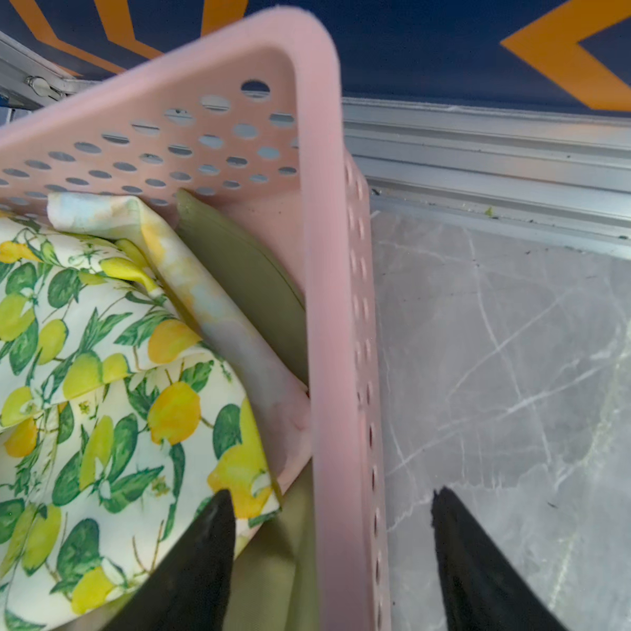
Which way is the pastel skirt at (201, 307) from the hand, and how far along each of the hand's axes? Roughly is fine.
=> left: 58 mm / up: 21 mm / forward: 72 mm
How far is the basket at (322, 217) displaced vertically from the end effector's aim, in the end effector frame? Roughly is fine.
=> up: 69 mm
left or right of the jaws: the lemon-print skirt at (58, 382)
=> left
Tell me how much farther the gripper must advance to line up with the olive skirt at (244, 267). Roughly is fine.
=> 94 mm
Which way is the olive skirt at (244, 267) from the fingertips, left or right, and how far? Roughly is fine.
=> left: 44 mm
Where does the basket at (322, 217) sit laterally compared with the fingertips? Roughly is fine.
=> left: 4 mm
